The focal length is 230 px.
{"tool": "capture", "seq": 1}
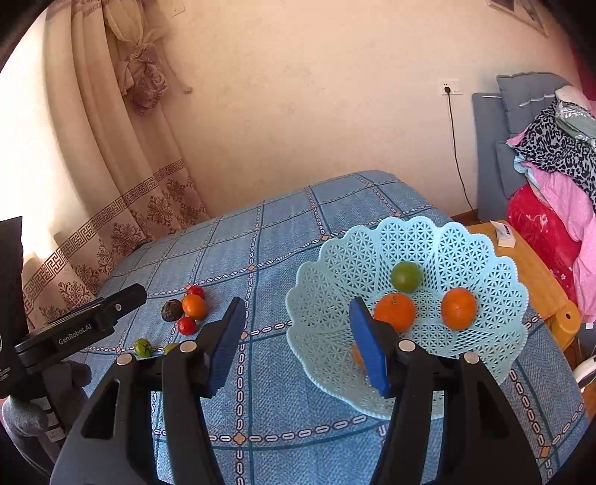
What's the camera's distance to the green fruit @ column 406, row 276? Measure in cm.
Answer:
21.1
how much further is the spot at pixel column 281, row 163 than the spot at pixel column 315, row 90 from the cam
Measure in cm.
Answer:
20.1
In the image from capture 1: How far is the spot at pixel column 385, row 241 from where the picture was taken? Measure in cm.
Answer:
25.3
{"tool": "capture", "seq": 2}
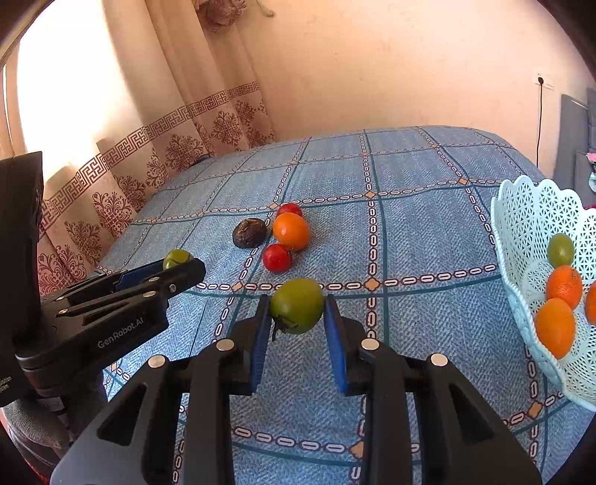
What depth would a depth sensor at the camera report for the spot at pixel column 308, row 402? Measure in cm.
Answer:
12.4
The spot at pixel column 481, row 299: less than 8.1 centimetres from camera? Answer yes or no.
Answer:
No.
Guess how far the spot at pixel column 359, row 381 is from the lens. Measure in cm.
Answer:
6.2
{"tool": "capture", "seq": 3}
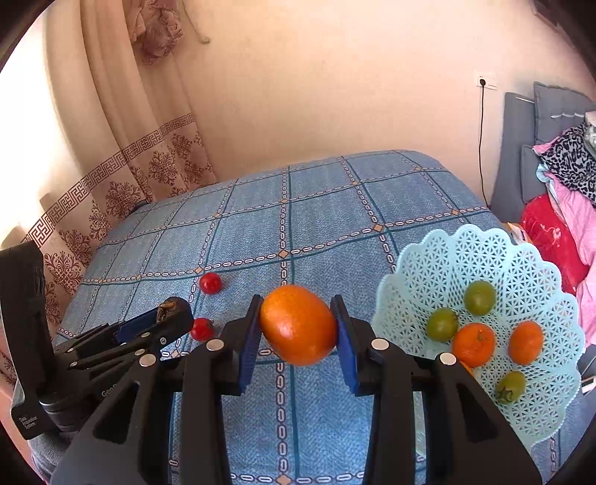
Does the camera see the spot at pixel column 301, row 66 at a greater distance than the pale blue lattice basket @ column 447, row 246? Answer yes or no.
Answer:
Yes.
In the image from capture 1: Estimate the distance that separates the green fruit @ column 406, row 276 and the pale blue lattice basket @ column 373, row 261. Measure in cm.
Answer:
5.1
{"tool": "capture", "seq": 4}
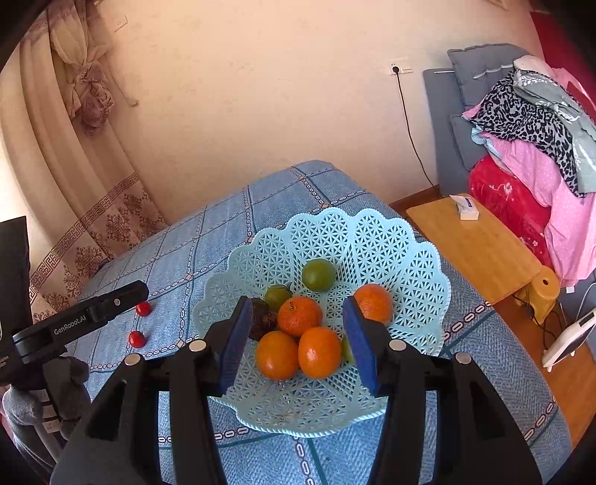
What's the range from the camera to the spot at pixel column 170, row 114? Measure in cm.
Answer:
87.0
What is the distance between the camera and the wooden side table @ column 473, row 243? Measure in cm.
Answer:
68.2
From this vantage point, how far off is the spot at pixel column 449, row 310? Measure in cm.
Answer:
16.4
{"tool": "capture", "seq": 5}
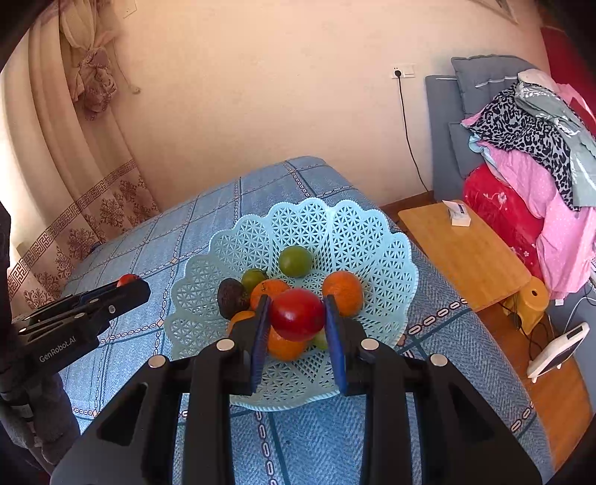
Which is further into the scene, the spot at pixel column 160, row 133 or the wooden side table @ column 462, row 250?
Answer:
spot at pixel column 160, row 133
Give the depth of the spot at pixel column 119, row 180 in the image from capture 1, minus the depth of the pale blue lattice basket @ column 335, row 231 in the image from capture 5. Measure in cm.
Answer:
38.1
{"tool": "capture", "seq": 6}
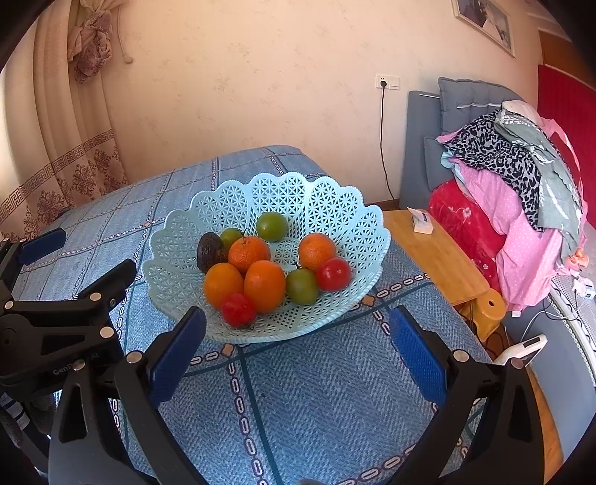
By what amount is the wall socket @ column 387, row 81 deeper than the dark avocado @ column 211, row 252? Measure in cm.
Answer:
81.5
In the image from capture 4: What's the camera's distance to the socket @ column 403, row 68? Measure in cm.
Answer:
89.4
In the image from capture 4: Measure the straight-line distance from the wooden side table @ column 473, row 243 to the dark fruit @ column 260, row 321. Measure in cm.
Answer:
86.7
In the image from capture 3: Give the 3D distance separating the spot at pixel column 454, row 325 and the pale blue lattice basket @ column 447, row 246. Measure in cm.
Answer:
7.8
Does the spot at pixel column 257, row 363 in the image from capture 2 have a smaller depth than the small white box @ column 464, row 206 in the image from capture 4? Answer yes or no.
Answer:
Yes.
